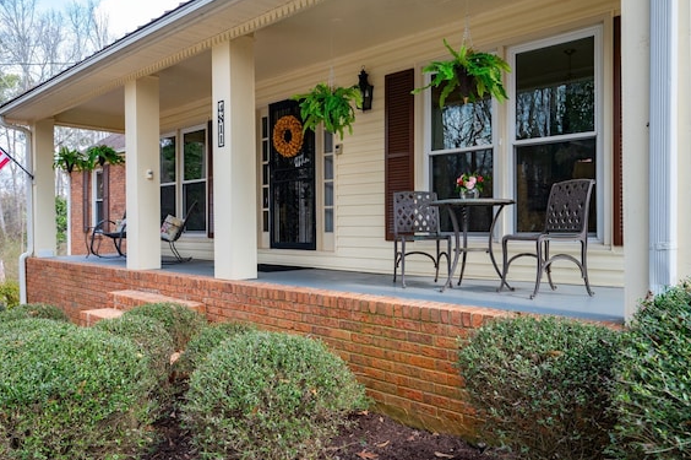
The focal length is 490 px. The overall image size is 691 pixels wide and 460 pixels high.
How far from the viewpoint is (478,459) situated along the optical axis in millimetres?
2518

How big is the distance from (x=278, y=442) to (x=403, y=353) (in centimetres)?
116

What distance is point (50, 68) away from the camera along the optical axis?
19013mm

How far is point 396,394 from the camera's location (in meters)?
3.06

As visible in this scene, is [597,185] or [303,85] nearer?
[597,185]

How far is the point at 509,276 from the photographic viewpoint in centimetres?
450

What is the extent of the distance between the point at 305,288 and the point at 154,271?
8.00 feet

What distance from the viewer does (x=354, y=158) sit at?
5.69m

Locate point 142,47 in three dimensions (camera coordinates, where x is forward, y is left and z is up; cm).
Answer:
(498, 208, 187)

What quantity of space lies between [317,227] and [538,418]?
4.30 m

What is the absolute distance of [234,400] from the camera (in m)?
2.11

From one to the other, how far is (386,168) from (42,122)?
6194 mm

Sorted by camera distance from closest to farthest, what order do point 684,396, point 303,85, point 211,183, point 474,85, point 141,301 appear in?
point 684,396, point 474,85, point 141,301, point 303,85, point 211,183

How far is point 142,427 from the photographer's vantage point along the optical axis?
7.68 ft

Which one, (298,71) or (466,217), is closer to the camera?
(466,217)

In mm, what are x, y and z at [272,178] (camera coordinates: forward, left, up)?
(6765, 1008, 711)

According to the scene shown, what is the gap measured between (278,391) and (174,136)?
7.38 m

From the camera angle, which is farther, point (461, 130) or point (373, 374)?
point (461, 130)

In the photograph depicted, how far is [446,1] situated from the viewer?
14.2 feet

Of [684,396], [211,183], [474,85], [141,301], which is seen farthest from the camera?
[211,183]

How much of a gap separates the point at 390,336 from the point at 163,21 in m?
3.61

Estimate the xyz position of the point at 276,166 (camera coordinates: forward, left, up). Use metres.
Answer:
(6.70, 0.95, 0.87)

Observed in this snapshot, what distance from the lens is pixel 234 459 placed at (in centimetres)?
209
